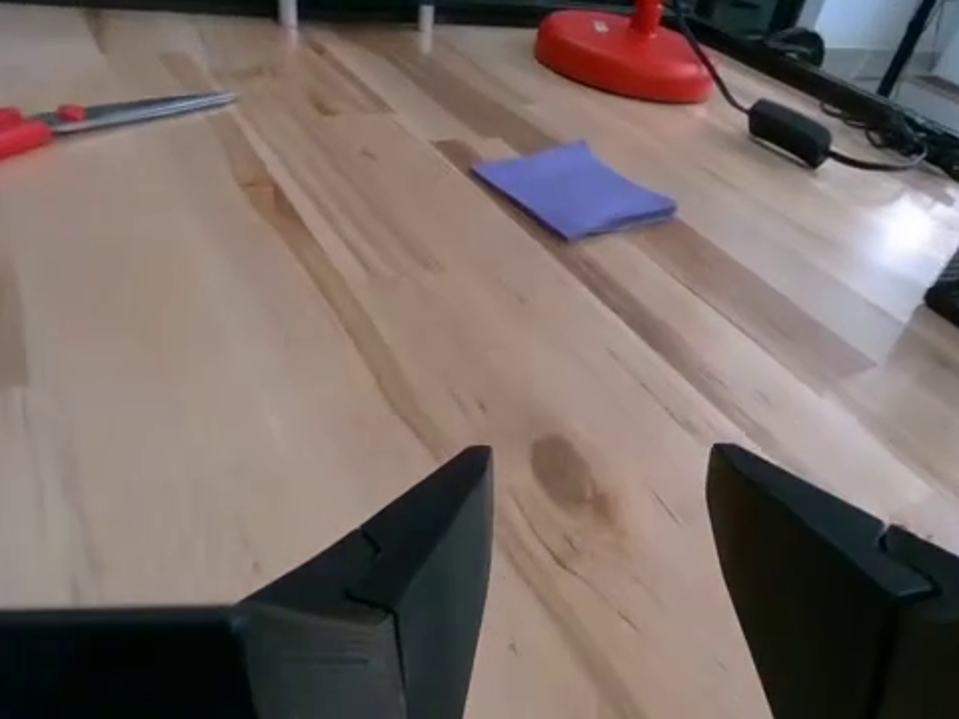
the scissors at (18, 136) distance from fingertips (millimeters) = 281
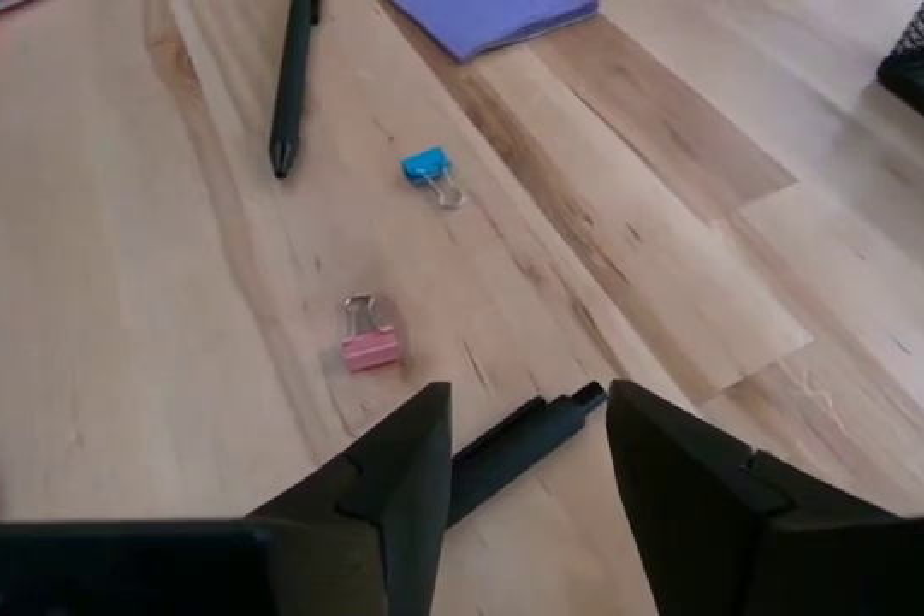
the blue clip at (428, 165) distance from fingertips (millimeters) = 110
